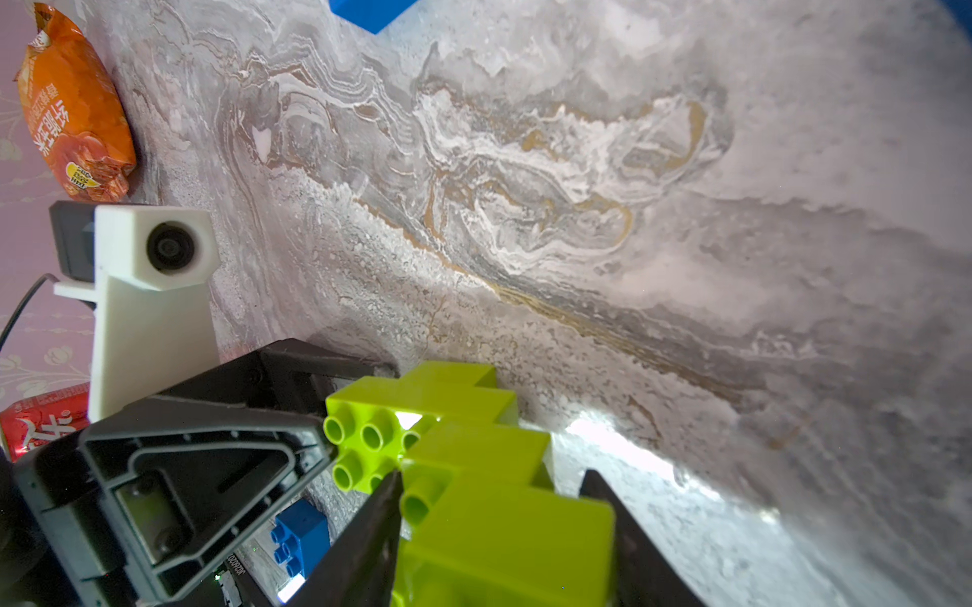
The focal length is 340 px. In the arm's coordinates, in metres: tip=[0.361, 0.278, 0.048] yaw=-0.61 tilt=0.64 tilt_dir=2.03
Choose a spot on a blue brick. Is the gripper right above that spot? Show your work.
Blue brick: pixel (300, 535)
Spot straight below the gripper: (543, 429)
Gap right in the image ≈ -0.161 m
Gap up in the image ≈ -0.116 m
Image right, in the arm's axes = (cos(yaw), sin(yaw)) = (cos(-0.61), sin(-0.61)) = (0.820, -0.573)
Image up, in the arm's axes = (-sin(yaw), cos(yaw)) = (0.573, 0.820)
Move = gap right × image right + gap up × image up = -0.161 × (0.820, -0.573) + (-0.116) × (0.573, 0.820) = (-0.198, -0.003) m
New position = tip + move = (0.361, 0.278) + (-0.198, -0.003) = (0.163, 0.275) m
Distance to move = √((-0.198)² + (-0.003)²) = 0.198 m
Lined up (within 0.02 m)? 0.198 ≥ 0.02, so no
